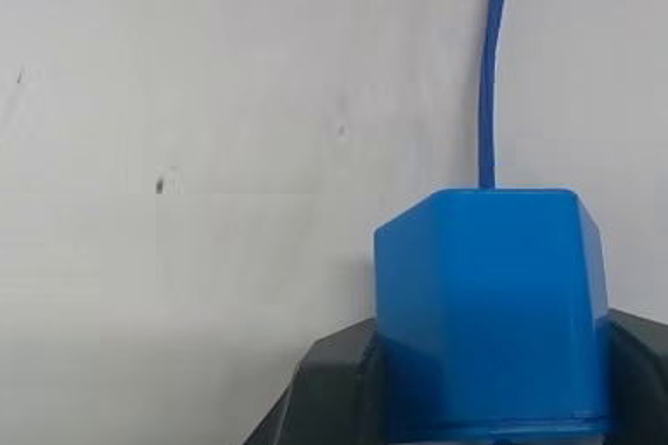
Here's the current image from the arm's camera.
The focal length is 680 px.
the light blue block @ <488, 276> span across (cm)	2.9
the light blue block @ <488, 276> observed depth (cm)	8.3
